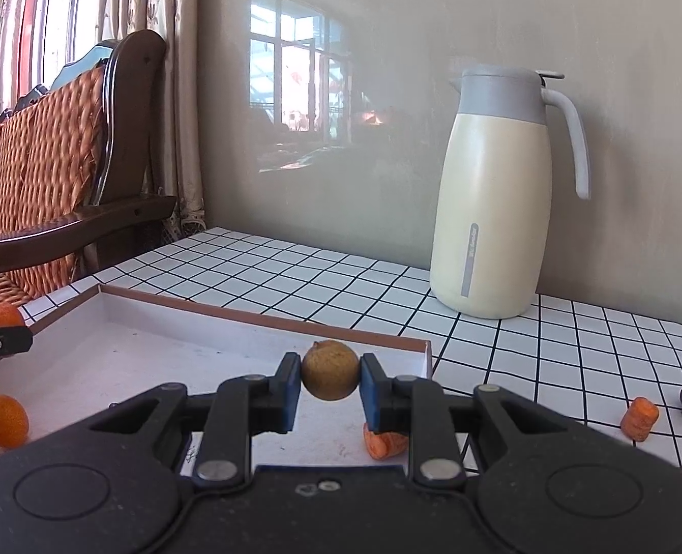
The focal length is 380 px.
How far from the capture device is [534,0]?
36.0cm

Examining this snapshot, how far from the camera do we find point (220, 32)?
23.55 inches

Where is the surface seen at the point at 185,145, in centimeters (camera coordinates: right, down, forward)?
(-30.2, -25.6, 66.5)

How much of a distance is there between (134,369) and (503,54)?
1.858 feet

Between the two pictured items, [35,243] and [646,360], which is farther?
[35,243]

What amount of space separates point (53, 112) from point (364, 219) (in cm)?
78.5

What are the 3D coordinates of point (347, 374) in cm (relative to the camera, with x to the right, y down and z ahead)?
(0.2, 3.4, 13.0)

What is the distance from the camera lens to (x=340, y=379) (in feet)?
0.424

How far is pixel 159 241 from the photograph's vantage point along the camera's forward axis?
0.707 metres

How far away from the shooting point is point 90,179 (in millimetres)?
574

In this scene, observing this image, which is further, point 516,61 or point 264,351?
point 516,61

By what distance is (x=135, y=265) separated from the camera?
0.517m

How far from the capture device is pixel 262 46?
572mm

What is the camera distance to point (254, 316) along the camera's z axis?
12.19 inches

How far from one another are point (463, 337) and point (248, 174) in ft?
1.620

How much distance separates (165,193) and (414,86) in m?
0.515
